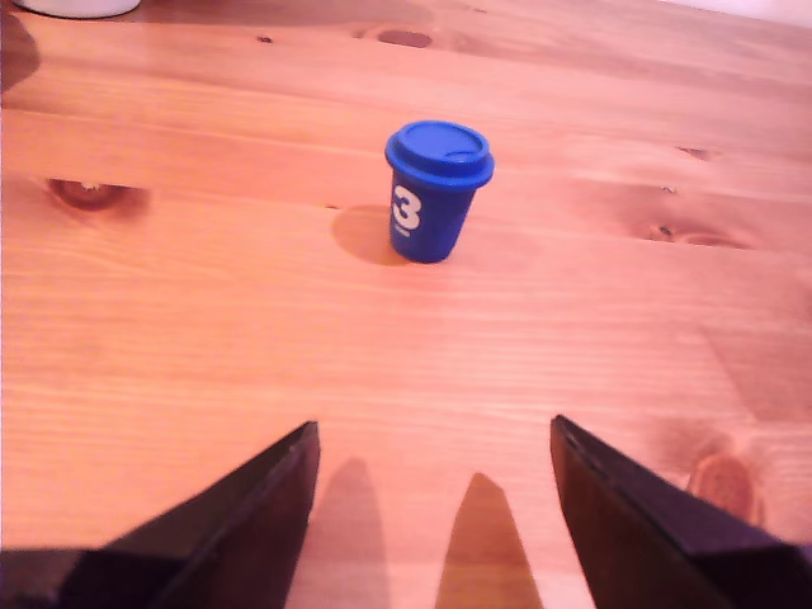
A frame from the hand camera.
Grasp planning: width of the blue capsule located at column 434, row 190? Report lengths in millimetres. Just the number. 29
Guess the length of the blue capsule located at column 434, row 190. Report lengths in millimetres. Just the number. 47
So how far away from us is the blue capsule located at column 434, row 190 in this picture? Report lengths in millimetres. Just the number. 180
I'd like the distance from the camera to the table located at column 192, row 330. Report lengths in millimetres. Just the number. 167
